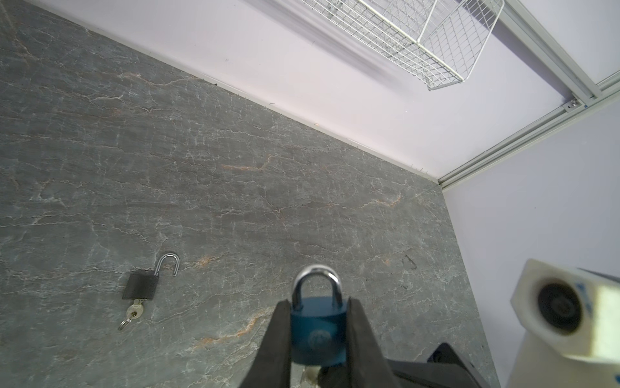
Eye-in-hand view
What's the camera's distance to point (x=568, y=358)?

Approx. 0.094 metres.

What's the range from the camera to point (x=217, y=80)?

Approx. 0.504 metres.

I need to know: is point (x=369, y=176) over 0.89 metres from the camera?

No.

Which one's further back, point (x=499, y=26) or point (x=251, y=327)?

Point (x=499, y=26).

Give me the depth of point (x=191, y=216).

Approx. 0.353 metres.

What's the depth to point (x=66, y=225)?

Approx. 0.281 metres.

